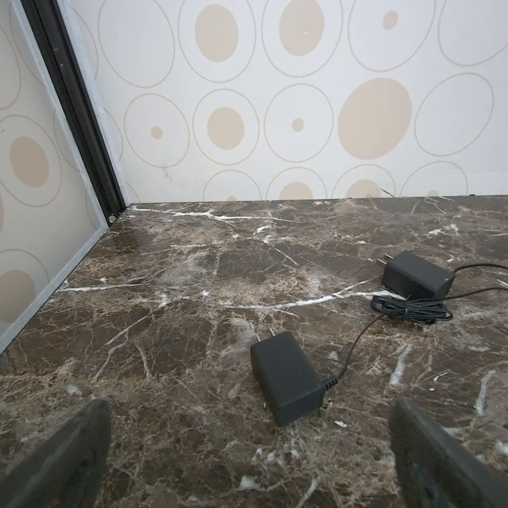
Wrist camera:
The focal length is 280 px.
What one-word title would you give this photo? Adapters
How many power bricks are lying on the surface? Two power bricks
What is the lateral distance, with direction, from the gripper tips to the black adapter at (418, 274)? Right: 6.2 inches
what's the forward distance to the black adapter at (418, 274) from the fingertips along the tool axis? 6.4 inches
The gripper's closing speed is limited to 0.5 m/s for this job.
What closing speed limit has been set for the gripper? The gripper's closing speed is limited to 0.5 m/s.
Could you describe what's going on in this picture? Two black power adapters with cords rest on a dark brown marbled surface with white veins. Behind them is a pale wall patterned with circles and beige dots, and a dark strip runs up the corner on the left. Blurry dark gripper fingers show at the bottom corners.
